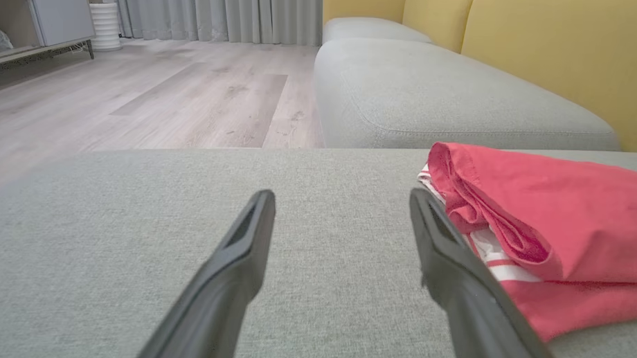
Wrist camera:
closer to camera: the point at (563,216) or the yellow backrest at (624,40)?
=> The point at (563,216).
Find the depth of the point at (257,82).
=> 209.9 cm.
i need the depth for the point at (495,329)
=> 6.0 cm.
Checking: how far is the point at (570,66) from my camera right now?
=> 82.4 cm.
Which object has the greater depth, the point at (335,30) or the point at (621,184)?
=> The point at (335,30).
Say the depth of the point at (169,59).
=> 258.5 cm.
